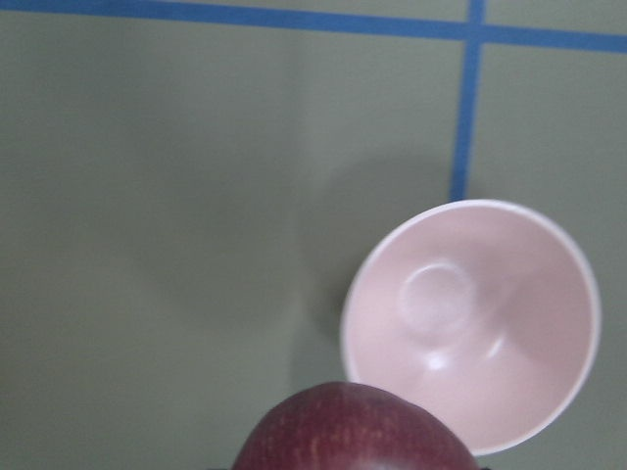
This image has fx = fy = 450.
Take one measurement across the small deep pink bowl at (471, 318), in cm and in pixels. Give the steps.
Physical span: about 12.0 cm
Edge pixels: (371, 252), (584, 380)
Span in the image = sqrt((584 - 371)^2 + (380 - 252)^2) = 249 px
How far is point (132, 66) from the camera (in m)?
0.249
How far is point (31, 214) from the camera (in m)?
0.254
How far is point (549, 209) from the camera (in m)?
0.262
